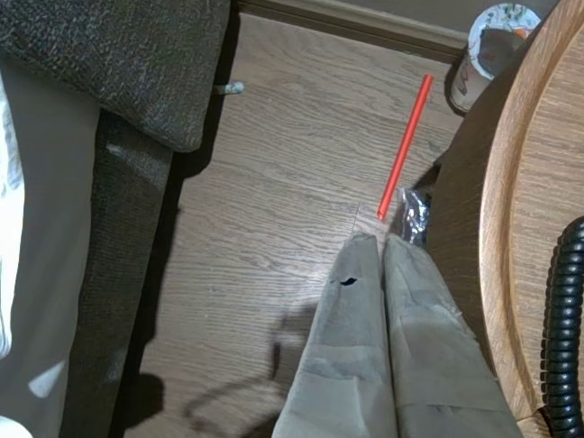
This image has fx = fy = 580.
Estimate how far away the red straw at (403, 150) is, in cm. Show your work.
Actual size: about 24.2 cm
Opposite edges: (379, 219), (430, 74)
Size in pixels = sqrt((430 - 379)^2 + (219 - 74)^2) = 154 px
Distance = focal length * actual size / size in pixels = 580 * 24.2 / 154 = 91.1 cm
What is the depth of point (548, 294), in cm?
28.6
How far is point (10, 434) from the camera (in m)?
0.368
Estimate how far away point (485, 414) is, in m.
0.084
